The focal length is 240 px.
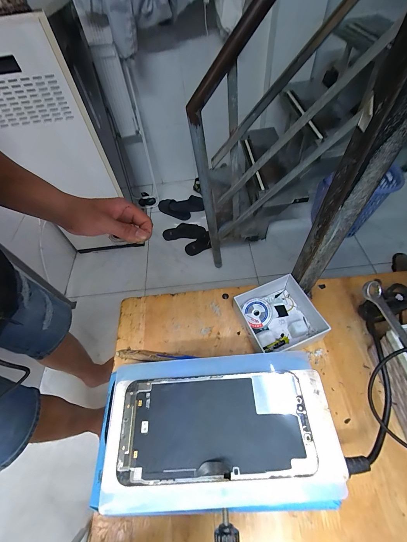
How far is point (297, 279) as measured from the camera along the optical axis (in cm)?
36.8

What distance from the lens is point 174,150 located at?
1.553m

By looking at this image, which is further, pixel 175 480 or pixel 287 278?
pixel 287 278

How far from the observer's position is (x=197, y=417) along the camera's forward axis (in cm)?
20.9

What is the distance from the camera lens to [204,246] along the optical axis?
1360 mm

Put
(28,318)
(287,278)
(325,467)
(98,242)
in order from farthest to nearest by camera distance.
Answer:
(98,242), (28,318), (287,278), (325,467)

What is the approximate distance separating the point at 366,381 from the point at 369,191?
0.846ft

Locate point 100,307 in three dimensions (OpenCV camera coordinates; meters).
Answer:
(-0.514, 0.183, 1.194)

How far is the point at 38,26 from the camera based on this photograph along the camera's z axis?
62.9 centimetres

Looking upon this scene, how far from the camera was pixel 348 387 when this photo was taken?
327 mm

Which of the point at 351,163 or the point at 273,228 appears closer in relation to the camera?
the point at 351,163

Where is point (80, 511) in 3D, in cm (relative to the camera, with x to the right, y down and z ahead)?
(-42.1, 82.6, 82.0)

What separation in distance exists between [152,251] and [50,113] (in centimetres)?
78.5

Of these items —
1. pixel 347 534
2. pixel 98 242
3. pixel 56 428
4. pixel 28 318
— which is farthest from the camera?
pixel 98 242

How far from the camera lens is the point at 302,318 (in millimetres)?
378

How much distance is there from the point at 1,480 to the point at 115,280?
0.929 meters

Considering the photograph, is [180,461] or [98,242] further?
[98,242]

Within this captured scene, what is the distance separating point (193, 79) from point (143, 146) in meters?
0.426

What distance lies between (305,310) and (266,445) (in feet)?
0.745

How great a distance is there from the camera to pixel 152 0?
82.9cm

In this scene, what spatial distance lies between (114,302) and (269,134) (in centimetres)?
117.4

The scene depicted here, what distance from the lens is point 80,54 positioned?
987 mm

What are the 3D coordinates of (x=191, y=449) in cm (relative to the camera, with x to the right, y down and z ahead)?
(-1.0, 14.7, 19.6)
